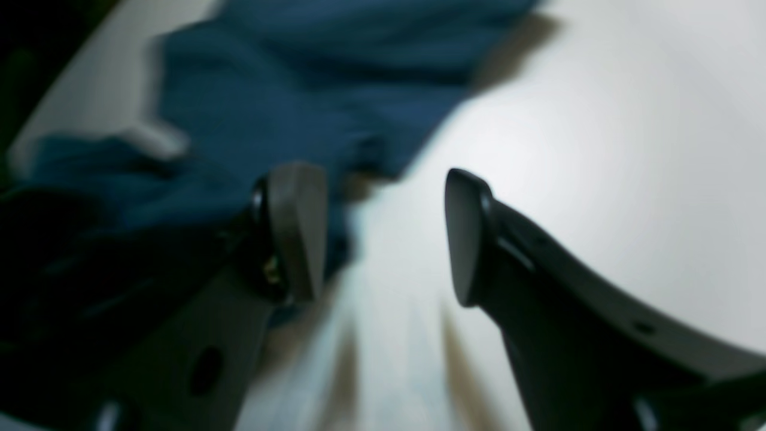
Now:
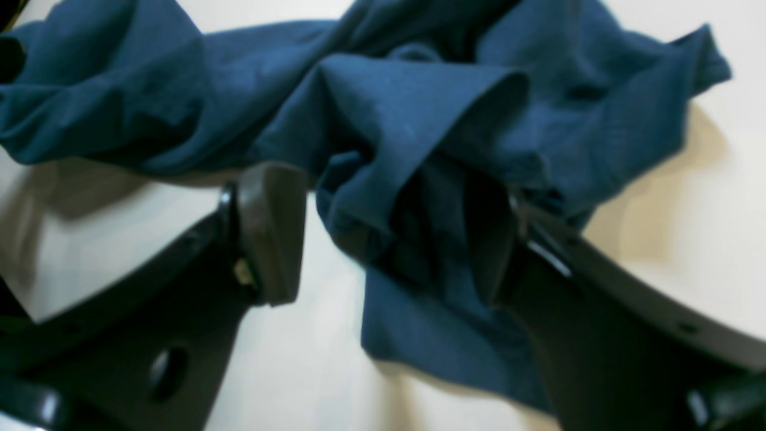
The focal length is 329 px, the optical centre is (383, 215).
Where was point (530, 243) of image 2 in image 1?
on the gripper
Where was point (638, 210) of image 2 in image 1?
out of view
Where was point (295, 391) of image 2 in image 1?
out of view
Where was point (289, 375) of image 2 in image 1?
out of view
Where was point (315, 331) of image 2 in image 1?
out of view
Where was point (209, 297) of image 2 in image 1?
on the gripper
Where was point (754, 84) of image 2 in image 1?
out of view
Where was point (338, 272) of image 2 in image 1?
out of view
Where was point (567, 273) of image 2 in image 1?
on the gripper
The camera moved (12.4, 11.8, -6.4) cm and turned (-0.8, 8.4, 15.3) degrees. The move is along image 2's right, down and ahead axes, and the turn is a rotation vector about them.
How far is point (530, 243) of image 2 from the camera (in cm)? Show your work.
In image 1: it moves with the camera, so can't triangulate
Estimated depth ≈ 7.8 cm
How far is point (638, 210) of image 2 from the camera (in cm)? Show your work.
In image 1: out of view, so can't triangulate
Estimated depth ≈ 16.4 cm
